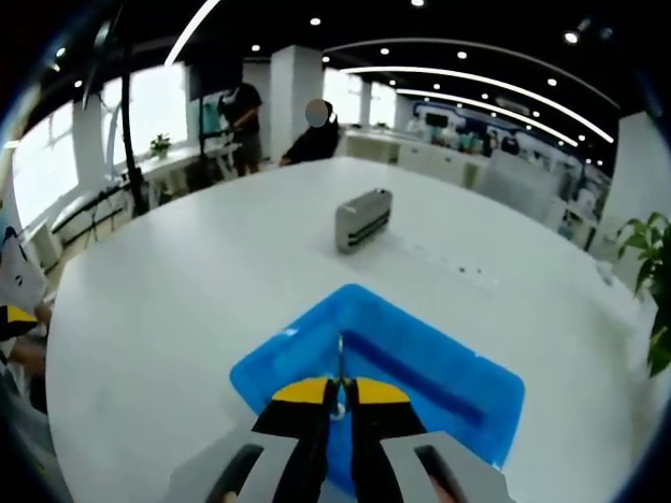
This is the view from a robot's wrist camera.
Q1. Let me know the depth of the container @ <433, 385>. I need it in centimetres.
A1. It's roughly 15.3 cm from the lens.

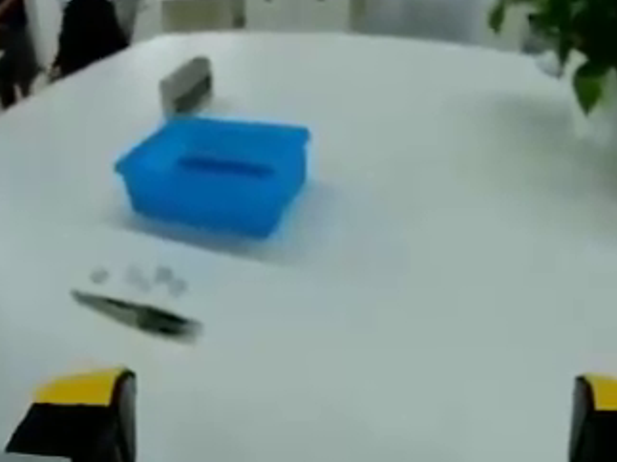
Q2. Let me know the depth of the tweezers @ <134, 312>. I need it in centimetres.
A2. It's roughly 29.1 cm from the lens.

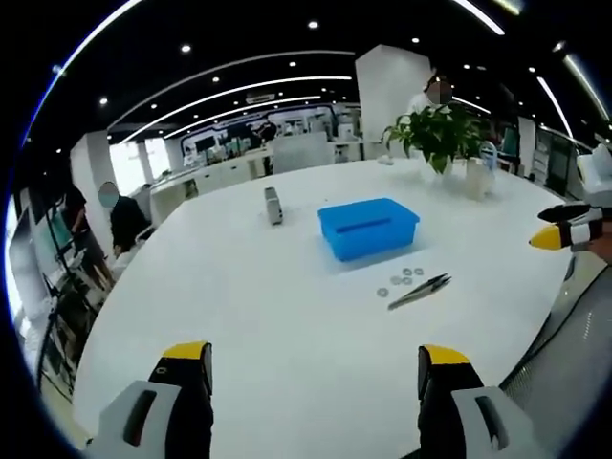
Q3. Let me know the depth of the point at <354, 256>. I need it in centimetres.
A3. It's roughly 34.1 cm from the lens.

